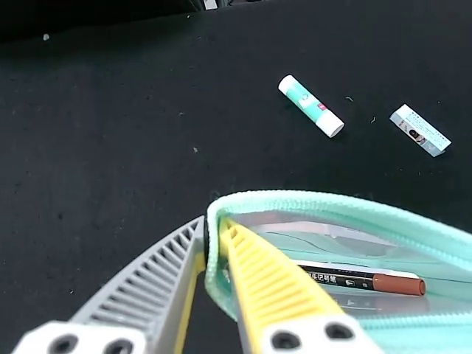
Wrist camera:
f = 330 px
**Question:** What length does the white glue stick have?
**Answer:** Approx. 6.9 cm.

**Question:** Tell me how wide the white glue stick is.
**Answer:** Approx. 1.6 cm.

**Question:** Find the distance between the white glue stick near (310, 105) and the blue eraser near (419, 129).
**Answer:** Approx. 9.4 cm.

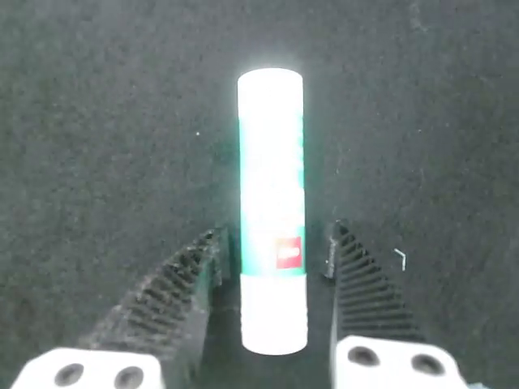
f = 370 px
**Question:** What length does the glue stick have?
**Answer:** Approx. 8.7 cm.

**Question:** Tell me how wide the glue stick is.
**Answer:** Approx. 2.1 cm.

